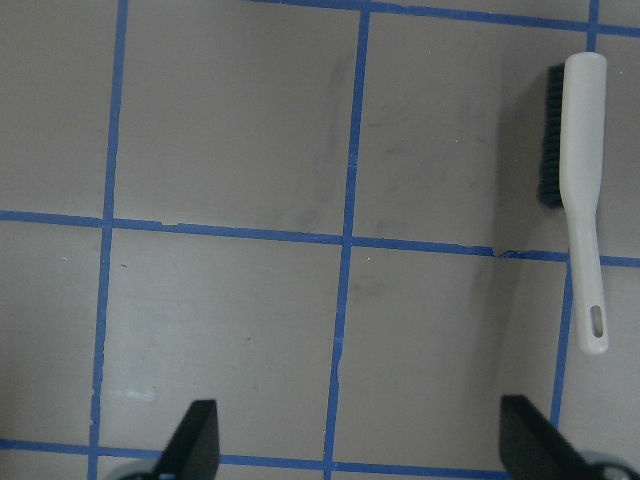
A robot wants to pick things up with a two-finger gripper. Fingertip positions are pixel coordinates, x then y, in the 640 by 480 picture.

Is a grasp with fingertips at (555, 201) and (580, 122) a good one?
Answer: No

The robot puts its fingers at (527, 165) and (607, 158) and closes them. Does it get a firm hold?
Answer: Yes

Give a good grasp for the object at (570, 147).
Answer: [[528, 185], [603, 193]]

